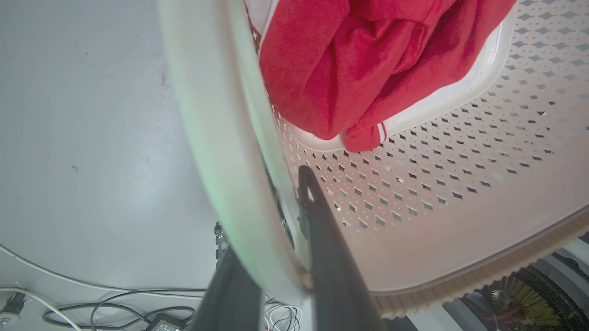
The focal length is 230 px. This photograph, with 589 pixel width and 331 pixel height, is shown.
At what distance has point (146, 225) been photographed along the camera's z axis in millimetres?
464

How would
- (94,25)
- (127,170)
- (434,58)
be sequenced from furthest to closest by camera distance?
(127,170), (94,25), (434,58)

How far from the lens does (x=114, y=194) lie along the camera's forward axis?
0.44 metres

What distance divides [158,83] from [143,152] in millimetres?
134

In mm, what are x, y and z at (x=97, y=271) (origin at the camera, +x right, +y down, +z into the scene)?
(-438, 254, 480)

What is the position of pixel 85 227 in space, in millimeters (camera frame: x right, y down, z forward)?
(-437, 147, 452)

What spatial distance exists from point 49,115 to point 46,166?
0.10 metres

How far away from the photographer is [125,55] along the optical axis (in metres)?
0.35

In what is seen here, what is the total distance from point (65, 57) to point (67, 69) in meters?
0.02

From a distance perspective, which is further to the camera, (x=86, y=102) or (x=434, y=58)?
(x=86, y=102)

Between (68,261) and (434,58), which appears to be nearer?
(434,58)

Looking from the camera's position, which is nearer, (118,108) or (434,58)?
(434,58)

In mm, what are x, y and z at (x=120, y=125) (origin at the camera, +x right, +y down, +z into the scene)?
(-311, -58, 395)

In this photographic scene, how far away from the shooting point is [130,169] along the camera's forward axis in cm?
42.9

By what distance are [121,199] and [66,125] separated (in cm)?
16.8

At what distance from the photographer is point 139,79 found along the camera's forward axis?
1.223ft

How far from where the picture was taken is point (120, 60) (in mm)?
355

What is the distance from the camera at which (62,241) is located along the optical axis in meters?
0.45

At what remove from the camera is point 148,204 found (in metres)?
0.46

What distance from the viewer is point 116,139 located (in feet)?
1.32

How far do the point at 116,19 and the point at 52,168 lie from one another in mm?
294

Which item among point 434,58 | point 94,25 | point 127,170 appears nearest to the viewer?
point 434,58

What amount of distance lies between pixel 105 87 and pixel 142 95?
5.6cm
